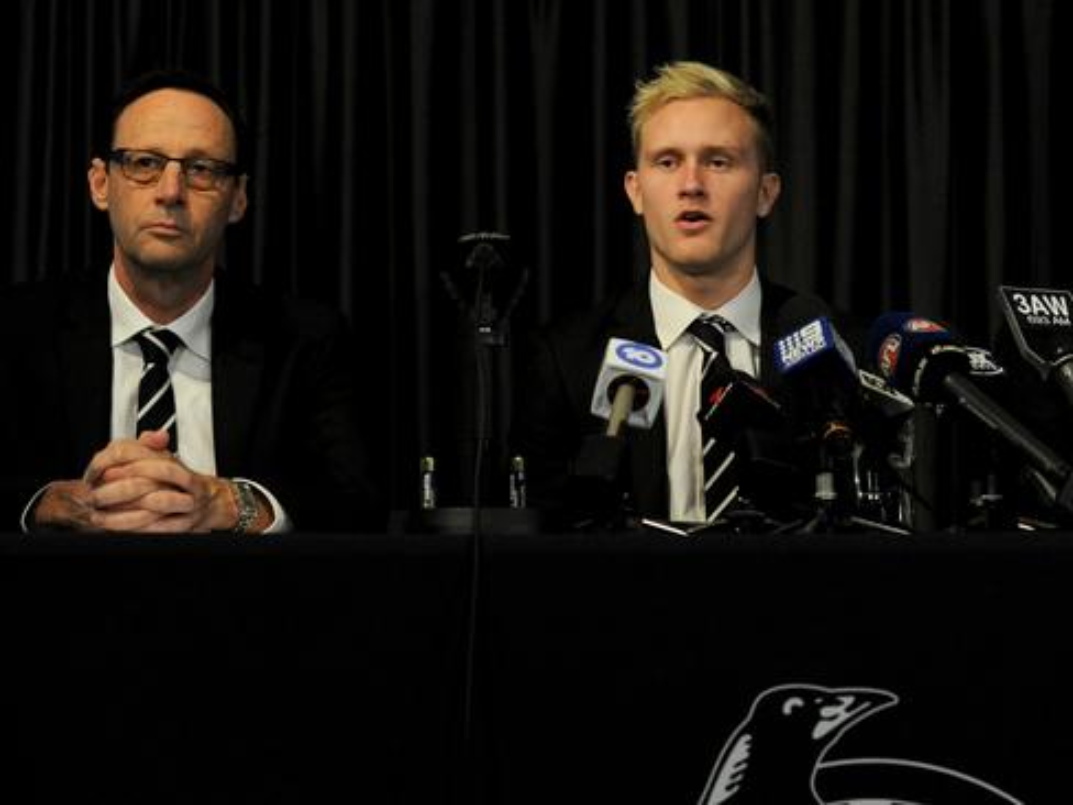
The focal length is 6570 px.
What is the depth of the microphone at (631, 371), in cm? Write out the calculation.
Opposite edges: (643, 342), (623, 426)
True size parallel to the image plane ≈ 8.4 cm
Size in the image = √((643 - 623)² + (426 - 342)²) = 86 px
Distance from the camera = focal length · true size / size in the image = 6570 · 8.4 / 86 = 641.7 cm
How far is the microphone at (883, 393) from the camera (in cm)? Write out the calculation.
Opposite edges: (858, 372), (912, 412)
True size parallel to the image plane ≈ 6.6 cm
Size in the image = √((912 - 858)² + (412 - 372)²) = 67 px
Distance from the camera = focal length · true size / size in the image = 6570 · 6.6 / 67 = 647.2 cm
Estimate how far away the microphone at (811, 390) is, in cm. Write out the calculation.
Opposite edges: (809, 320), (851, 447)
True size parallel to the image plane ≈ 13.1 cm
Size in the image = √((851 - 809)² + (447 - 320)²) = 134 px
Distance from the camera = focal length · true size / size in the image = 6570 · 13.1 / 134 = 642.3 cm
